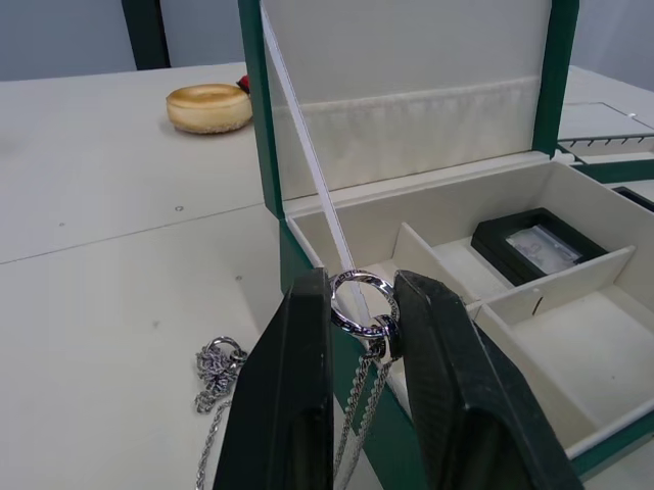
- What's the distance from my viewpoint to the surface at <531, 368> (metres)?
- Roughly 0.193 m.
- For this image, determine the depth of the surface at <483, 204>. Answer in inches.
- Roughly 11.5 in.
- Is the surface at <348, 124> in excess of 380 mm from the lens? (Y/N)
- N.
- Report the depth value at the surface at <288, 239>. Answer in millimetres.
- Roughly 223 mm.
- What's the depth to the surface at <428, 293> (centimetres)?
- Roughly 8.2 cm.
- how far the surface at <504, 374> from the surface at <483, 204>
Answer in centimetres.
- Roughly 24.9 cm.
